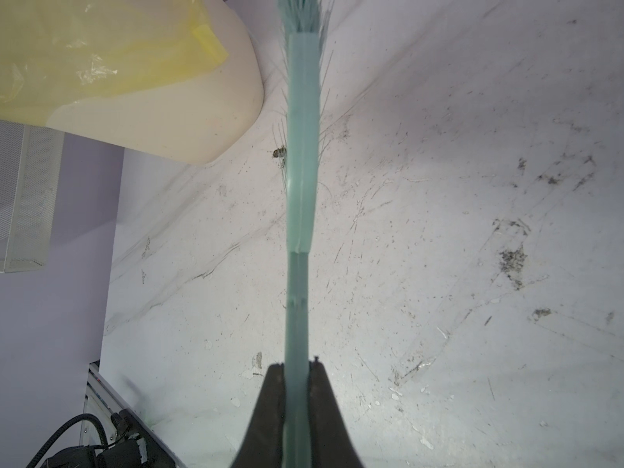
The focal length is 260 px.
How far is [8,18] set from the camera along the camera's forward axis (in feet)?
0.537

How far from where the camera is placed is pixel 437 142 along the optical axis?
0.240m

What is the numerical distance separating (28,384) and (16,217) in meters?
0.403

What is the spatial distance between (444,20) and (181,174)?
1.412ft

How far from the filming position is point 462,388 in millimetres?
218

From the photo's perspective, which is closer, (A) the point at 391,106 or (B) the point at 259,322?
(A) the point at 391,106

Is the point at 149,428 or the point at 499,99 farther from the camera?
the point at 149,428

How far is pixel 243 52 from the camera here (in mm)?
324

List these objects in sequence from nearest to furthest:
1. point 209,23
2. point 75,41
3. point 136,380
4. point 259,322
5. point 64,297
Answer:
point 75,41
point 209,23
point 259,322
point 136,380
point 64,297

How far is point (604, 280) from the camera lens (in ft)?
0.599

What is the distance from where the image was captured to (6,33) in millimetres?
170

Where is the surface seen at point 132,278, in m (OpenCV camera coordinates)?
(-0.387, 0.089, 0.541)

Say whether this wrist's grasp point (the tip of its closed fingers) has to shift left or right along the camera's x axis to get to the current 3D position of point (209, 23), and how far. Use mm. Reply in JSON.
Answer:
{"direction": "left", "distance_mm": 89}

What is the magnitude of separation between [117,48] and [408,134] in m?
0.267

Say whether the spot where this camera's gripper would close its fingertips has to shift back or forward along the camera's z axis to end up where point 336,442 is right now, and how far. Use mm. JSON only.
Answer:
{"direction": "back", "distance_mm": 32}

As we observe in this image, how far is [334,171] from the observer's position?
11.57 inches

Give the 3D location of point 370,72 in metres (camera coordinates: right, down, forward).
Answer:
(0.060, -0.160, 0.279)

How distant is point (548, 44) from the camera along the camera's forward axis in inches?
8.04

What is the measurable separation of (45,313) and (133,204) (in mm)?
307

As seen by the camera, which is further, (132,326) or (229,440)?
(132,326)

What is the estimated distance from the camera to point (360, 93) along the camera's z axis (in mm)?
283

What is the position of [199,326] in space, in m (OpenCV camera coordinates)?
(-0.176, 0.134, 0.401)

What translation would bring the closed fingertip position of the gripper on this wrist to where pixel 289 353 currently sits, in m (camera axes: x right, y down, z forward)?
(0.001, -0.012, -0.011)

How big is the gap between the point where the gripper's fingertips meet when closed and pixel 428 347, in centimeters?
17.7

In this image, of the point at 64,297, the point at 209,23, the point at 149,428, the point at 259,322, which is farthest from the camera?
the point at 64,297

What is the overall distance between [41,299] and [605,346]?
877 millimetres

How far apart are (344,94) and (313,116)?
0.240m
